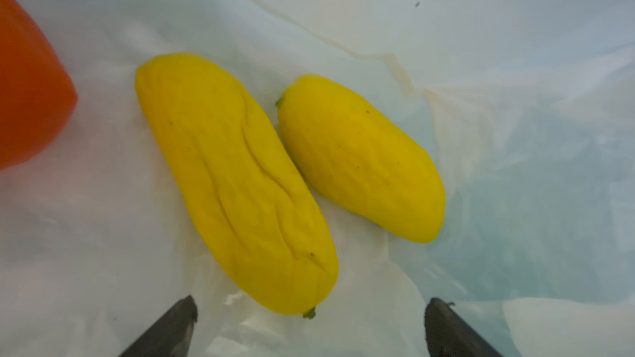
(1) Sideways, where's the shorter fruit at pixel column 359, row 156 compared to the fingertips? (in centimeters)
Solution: Right 2.7cm.
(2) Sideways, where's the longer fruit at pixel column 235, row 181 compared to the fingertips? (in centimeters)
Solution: Left 2.9cm.
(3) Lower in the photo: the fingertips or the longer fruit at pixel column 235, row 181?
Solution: The fingertips.
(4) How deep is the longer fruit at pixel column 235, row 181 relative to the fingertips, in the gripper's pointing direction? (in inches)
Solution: 1.2in.
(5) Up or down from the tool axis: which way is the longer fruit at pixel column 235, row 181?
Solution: Up.
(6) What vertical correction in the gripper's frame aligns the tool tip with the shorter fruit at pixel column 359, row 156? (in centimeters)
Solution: Up 3.3cm.
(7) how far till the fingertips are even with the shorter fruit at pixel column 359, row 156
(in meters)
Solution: 0.055m.
